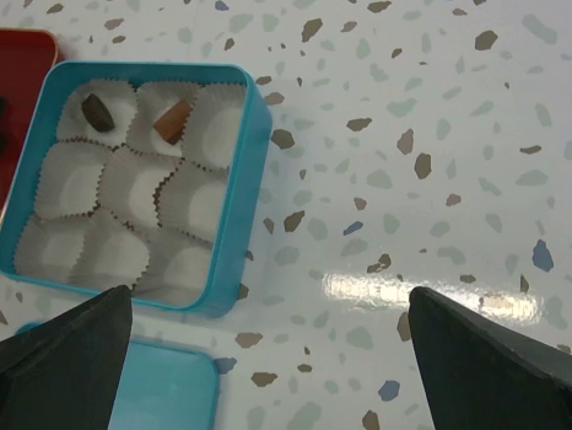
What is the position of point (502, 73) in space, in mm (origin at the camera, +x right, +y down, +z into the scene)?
(163, -106, 371)

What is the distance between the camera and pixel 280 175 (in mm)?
388

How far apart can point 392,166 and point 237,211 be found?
122 millimetres

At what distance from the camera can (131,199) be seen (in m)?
0.397

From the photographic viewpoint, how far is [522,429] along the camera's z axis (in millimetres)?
82

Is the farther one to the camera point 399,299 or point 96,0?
point 96,0

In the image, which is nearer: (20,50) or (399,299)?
(399,299)

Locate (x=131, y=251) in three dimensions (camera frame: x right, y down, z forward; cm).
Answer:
(-12.7, 3.0, 39.4)

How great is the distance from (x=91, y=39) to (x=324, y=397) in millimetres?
396

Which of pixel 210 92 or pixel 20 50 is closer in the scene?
pixel 210 92

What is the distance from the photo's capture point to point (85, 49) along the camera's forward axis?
47.2 cm

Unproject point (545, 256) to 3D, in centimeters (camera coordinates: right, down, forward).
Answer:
(17.6, 2.8, 32.8)

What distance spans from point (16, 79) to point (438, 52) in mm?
401

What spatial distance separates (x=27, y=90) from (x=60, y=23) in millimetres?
77

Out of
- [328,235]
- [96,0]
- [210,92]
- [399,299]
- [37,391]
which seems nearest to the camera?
[37,391]

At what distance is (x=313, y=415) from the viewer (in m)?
0.331

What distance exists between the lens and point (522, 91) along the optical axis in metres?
0.364

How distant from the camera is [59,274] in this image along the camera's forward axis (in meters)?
0.402

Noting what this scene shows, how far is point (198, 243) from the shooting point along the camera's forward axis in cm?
37.6

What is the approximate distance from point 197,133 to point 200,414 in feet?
0.713

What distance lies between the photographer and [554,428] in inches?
2.85

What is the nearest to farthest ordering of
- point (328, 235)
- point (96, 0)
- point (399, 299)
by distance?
1. point (399, 299)
2. point (328, 235)
3. point (96, 0)
